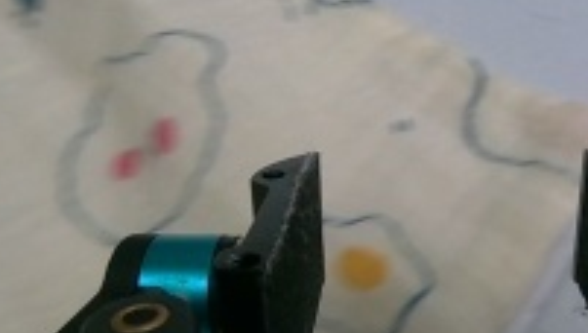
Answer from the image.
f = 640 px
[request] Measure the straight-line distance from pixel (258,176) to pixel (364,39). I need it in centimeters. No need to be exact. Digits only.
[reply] 9
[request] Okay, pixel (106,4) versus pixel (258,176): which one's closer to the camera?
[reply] pixel (258,176)
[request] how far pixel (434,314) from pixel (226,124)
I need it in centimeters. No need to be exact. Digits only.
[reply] 7
